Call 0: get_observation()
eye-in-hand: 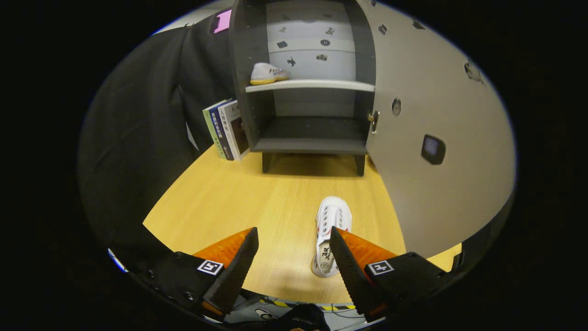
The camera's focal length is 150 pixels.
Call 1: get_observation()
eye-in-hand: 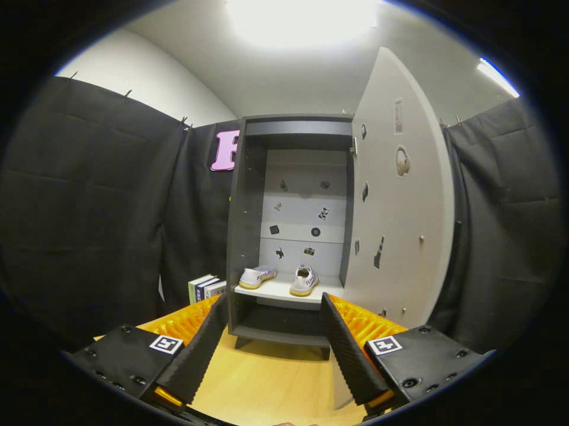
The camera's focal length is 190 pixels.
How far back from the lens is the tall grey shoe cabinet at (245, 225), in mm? About 611mm.
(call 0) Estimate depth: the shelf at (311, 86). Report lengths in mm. About 288mm.
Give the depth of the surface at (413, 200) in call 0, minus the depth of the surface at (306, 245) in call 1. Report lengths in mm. -600mm.
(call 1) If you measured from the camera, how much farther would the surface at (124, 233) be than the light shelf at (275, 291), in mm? About 206mm.
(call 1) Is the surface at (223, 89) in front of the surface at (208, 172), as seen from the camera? No.
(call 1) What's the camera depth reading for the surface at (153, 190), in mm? About 964mm.
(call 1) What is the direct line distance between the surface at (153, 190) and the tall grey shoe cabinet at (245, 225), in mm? About 769mm.
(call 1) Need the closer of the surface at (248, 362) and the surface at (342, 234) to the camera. The surface at (248, 362).
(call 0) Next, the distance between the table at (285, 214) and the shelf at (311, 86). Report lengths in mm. About 365mm.
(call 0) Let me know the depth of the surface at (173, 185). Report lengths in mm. About 494mm.
